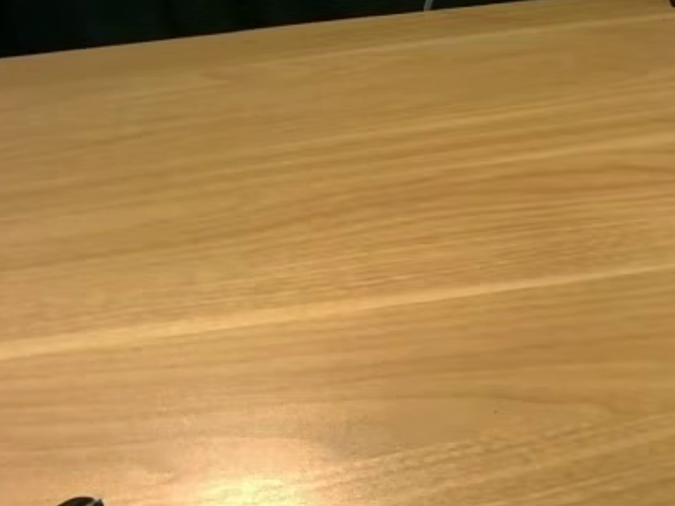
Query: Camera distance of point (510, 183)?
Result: 14.7 inches.
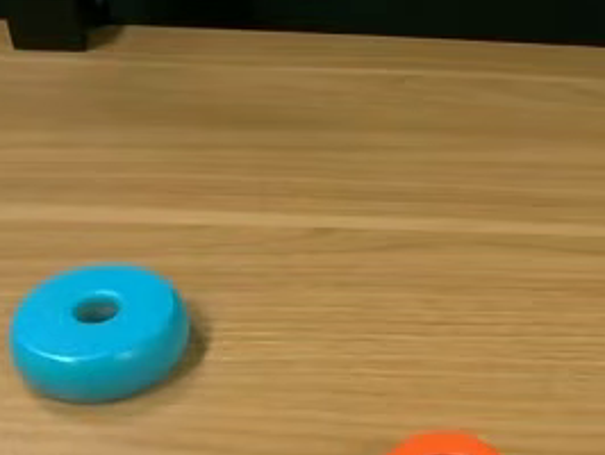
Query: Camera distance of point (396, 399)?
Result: 12.4 inches.
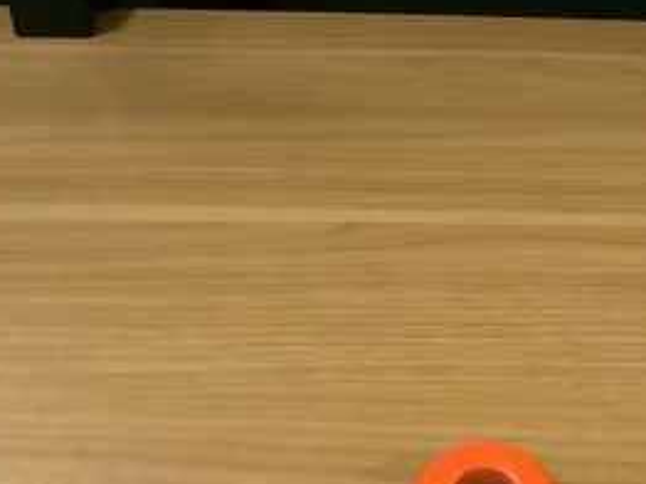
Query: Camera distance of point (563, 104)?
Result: 19.6 inches.
